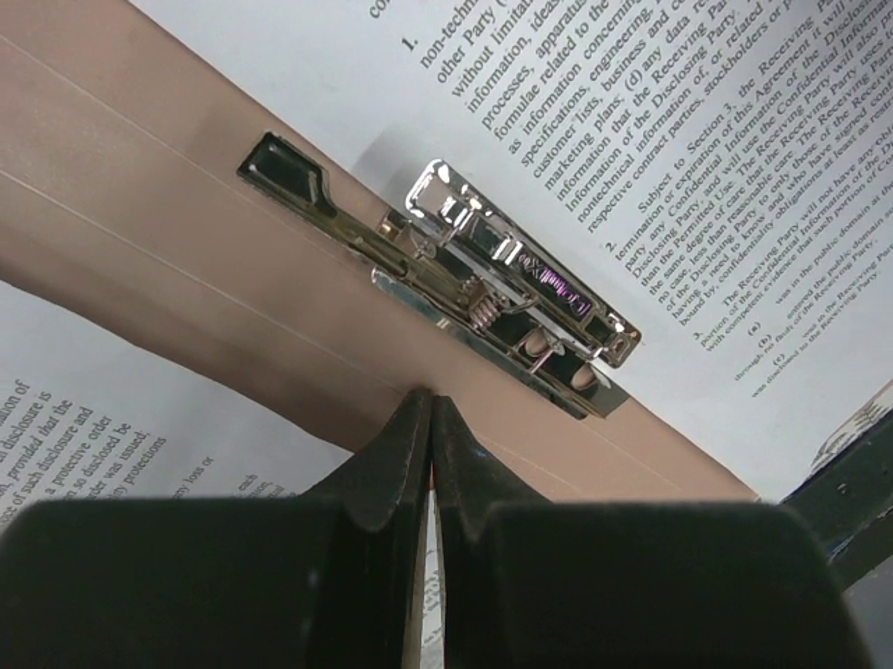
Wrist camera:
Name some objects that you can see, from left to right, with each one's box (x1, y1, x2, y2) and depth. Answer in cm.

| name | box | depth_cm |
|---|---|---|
| beige file folder | [0, 0, 753, 500] | 10.7 |
| white printed paper | [0, 283, 350, 527] | 12.7 |
| white printed paper | [131, 0, 893, 499] | 14.3 |

